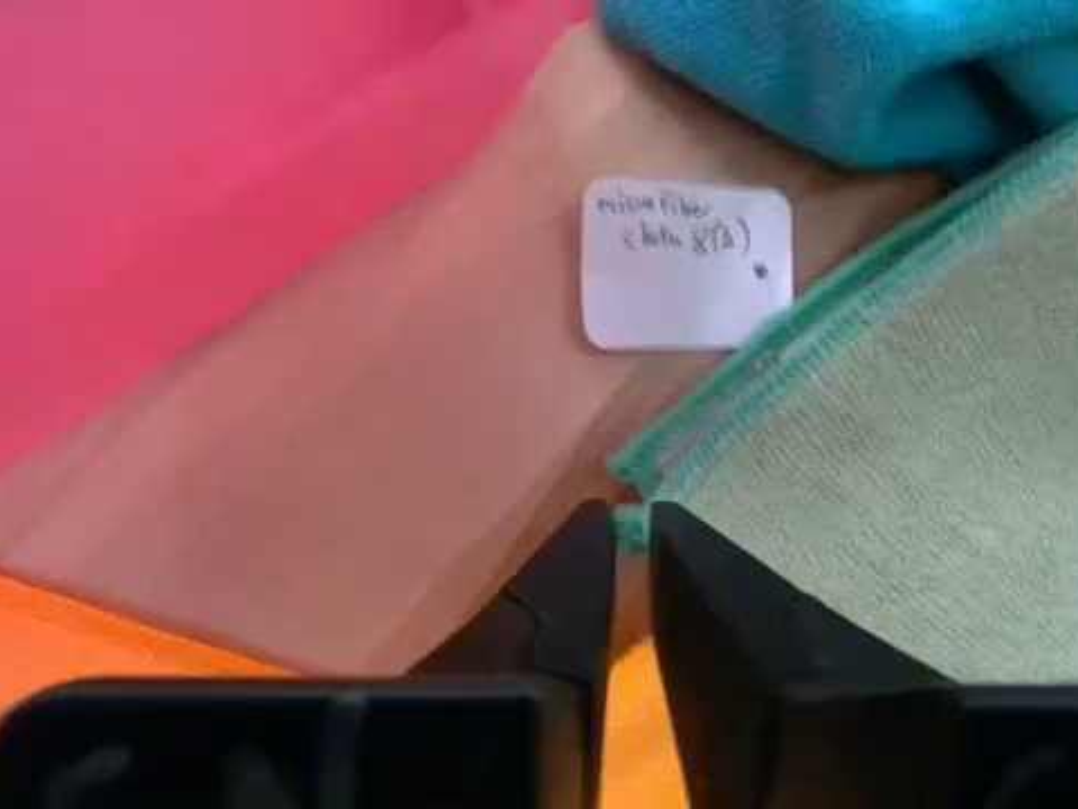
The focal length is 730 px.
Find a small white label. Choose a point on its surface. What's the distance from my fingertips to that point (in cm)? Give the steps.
Where the fingertips would meet: pixel (642, 538), depth ≈ 11.0 cm
Small white label: pixel (688, 266), depth ≈ 16.6 cm
Ahead = object depth - fingertip depth = 16.6 - 11.0 = 5.6 cm
Right of the fingertips ≈ 1.6 cm
Down from the fingertips ≈ -5.2 cm
Total distance = sqrt(ahead^2 + right^2 + down^2) = sqrt(5.6^2 + 1.6^2 + (-5.2)^2) = 7.8 cm
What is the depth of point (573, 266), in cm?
16.1
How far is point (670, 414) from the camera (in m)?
0.16
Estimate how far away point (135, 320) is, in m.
0.14
